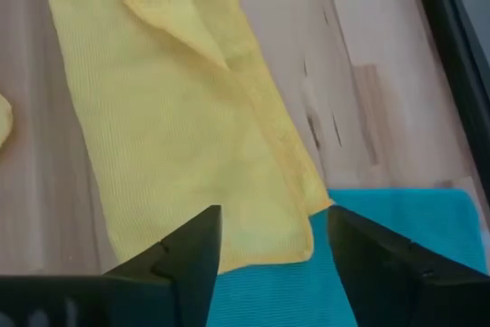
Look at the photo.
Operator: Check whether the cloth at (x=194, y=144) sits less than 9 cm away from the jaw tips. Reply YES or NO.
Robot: NO
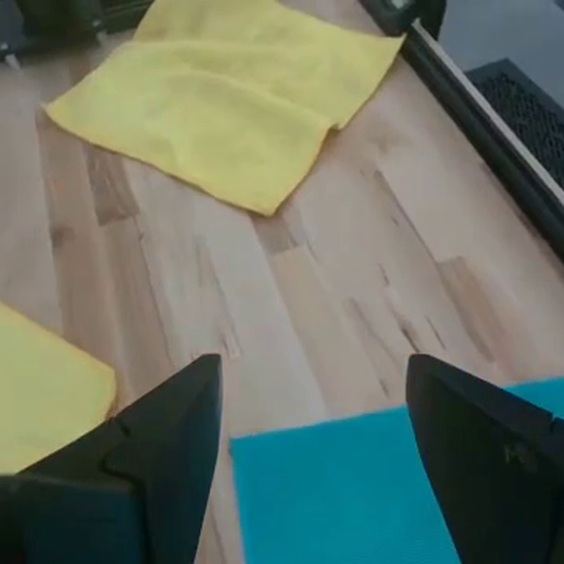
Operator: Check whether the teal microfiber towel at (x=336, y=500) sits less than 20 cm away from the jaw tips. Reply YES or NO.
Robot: NO
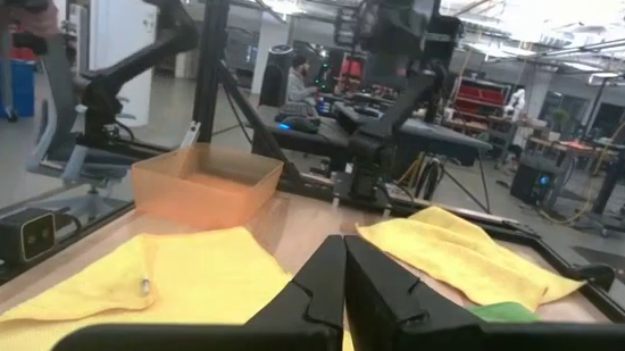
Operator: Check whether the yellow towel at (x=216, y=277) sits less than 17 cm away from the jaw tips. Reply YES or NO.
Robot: NO
